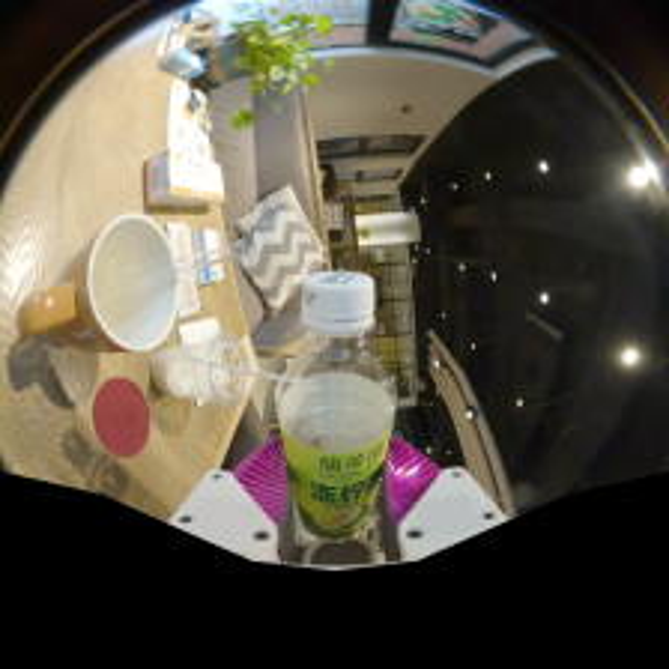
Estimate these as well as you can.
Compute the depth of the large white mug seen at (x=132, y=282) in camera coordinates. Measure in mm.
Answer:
The depth is 152 mm.
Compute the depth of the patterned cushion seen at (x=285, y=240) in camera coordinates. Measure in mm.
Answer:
The depth is 1119 mm.
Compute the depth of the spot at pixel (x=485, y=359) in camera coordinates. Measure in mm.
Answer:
The depth is 3621 mm.
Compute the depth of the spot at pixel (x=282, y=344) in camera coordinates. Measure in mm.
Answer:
The depth is 1086 mm.
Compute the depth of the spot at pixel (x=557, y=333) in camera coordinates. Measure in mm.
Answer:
The depth is 1955 mm.
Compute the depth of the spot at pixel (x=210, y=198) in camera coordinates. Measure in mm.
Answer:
The depth is 340 mm.
